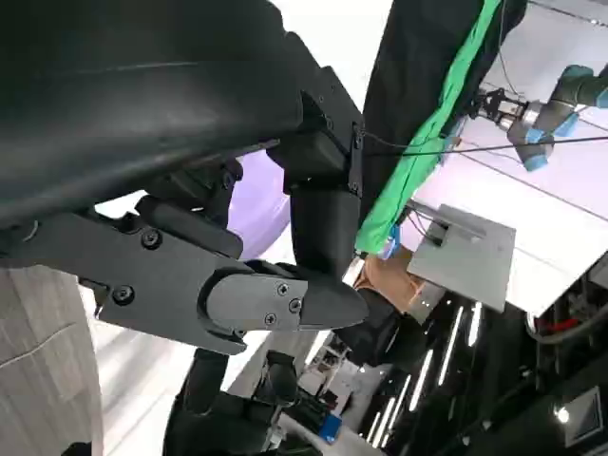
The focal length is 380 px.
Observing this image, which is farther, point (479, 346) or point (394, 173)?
point (479, 346)

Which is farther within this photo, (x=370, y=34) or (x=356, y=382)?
(x=356, y=382)

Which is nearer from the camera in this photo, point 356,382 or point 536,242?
point 536,242

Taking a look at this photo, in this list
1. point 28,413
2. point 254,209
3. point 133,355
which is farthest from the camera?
point 28,413

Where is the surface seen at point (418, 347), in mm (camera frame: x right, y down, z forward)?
(692, 749, 2364)

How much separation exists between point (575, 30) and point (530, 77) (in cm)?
25.1

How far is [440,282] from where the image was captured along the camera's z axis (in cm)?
134.5

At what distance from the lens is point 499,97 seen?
1.15m

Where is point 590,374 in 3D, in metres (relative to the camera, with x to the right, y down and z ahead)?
(2.400, 1.246, 3.154)

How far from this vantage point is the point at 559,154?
1.91m

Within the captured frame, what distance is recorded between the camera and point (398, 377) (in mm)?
5714

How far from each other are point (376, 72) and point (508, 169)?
156.8cm

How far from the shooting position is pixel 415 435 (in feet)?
17.21

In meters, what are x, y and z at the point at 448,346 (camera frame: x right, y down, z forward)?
(2.096, 1.761, 5.592)

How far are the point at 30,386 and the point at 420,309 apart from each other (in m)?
5.74

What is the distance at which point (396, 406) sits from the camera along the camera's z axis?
5.55m

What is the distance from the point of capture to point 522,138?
126.8 centimetres

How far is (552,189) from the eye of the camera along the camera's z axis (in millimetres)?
1985

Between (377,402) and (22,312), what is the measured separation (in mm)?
5514

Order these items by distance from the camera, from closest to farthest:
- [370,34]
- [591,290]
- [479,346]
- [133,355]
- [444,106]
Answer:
[133,355] → [370,34] → [444,106] → [591,290] → [479,346]

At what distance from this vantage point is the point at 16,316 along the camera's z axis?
104.9 cm

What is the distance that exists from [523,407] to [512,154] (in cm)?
325.4

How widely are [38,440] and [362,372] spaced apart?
5.09 meters
